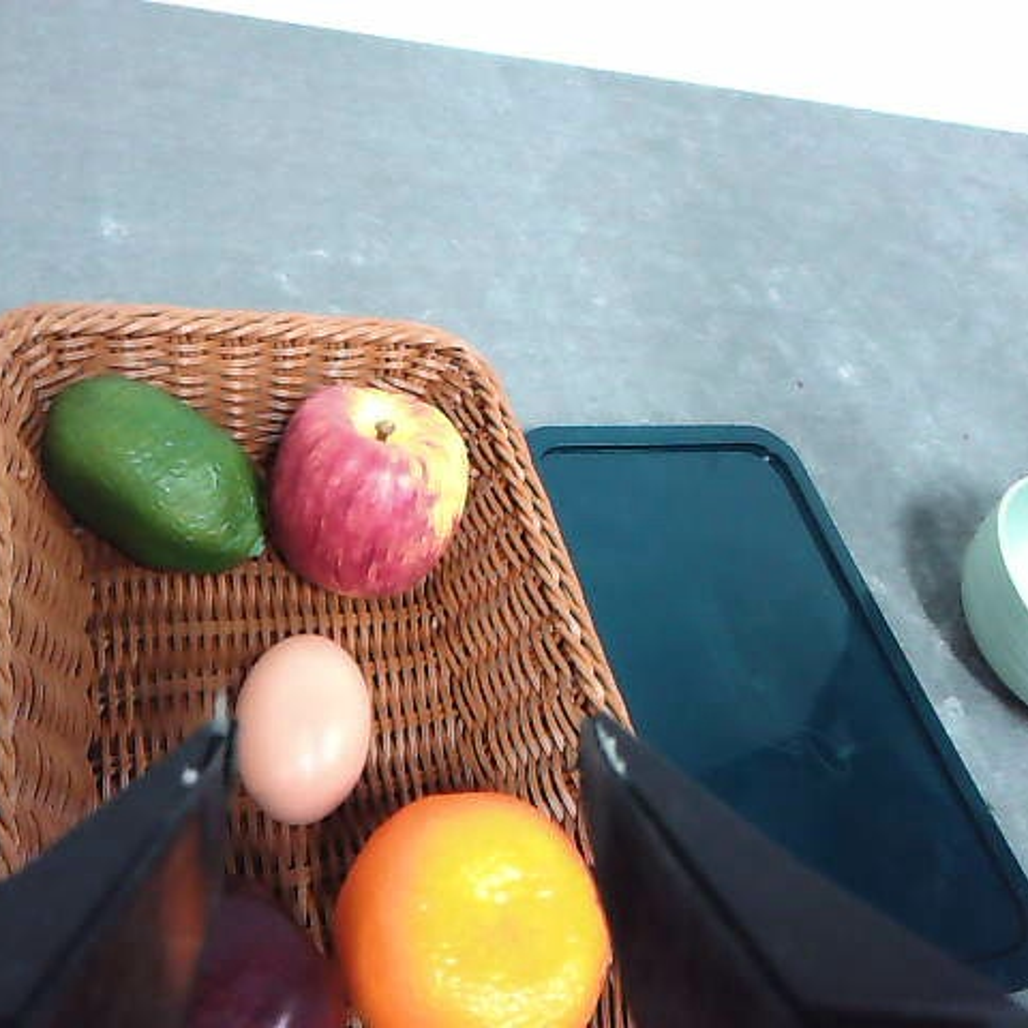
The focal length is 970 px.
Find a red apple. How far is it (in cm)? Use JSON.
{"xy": [367, 485], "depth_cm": 32.4}
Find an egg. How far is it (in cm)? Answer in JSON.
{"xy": [303, 727], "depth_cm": 29.9}
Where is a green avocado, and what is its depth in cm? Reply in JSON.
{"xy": [153, 474], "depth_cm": 32.2}
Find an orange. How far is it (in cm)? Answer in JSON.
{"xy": [476, 915], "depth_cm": 26.0}
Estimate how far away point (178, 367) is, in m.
0.368
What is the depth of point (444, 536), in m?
0.347
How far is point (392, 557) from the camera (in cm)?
33.6
